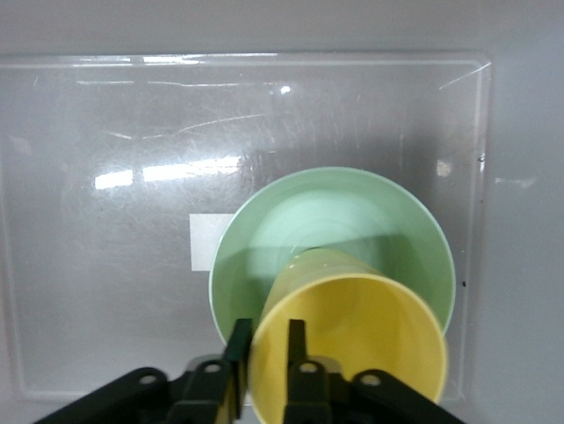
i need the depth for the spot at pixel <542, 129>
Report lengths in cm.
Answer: 16.6 centimeters
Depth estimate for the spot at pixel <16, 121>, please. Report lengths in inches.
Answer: 8.7 inches
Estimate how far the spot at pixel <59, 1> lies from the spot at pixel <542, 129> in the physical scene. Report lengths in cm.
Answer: 21.8 centimeters
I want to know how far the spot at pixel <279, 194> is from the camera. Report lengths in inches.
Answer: 8.3 inches
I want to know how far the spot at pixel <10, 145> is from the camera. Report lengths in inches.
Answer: 8.8 inches
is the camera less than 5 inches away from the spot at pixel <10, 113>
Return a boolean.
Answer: false
